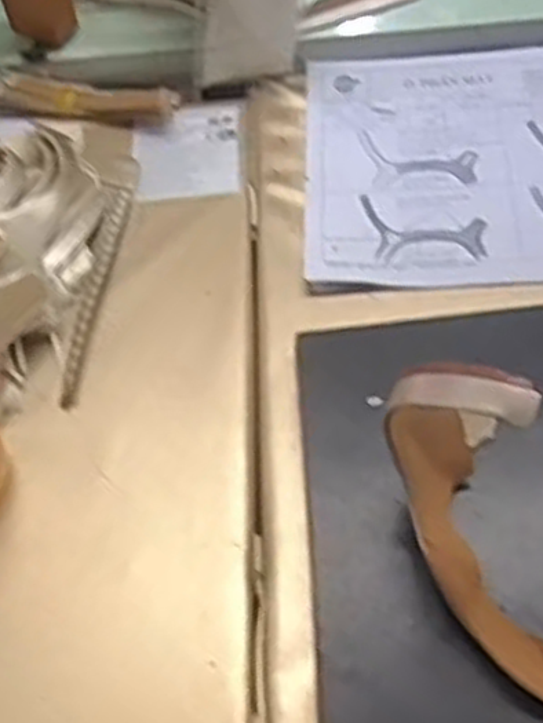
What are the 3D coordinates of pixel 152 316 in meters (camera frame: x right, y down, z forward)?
(-0.072, -0.029, 0.603)

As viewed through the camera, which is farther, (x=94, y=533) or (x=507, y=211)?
(x=507, y=211)

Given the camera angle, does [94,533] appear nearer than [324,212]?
Yes

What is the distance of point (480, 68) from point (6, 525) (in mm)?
443

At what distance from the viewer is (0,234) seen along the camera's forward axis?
58.0cm

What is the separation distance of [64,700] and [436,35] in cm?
50.1

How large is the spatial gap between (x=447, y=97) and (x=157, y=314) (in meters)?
0.265

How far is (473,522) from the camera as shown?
19.06 inches

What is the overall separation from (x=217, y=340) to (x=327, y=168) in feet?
0.515

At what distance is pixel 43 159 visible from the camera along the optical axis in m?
0.647

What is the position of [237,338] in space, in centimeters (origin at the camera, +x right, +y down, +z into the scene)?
(-2.0, -1.5, 58.8)

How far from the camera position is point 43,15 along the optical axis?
693 millimetres

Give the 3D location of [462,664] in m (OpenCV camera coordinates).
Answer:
(0.087, 0.136, 0.454)

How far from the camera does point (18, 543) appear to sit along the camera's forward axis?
1.752 feet

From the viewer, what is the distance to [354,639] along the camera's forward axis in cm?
47.6

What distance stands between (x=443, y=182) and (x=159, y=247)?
192 mm

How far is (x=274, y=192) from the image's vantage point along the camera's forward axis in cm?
65.8

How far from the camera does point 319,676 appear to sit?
0.476m

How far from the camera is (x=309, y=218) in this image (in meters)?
0.639

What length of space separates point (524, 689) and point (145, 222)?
0.370 metres
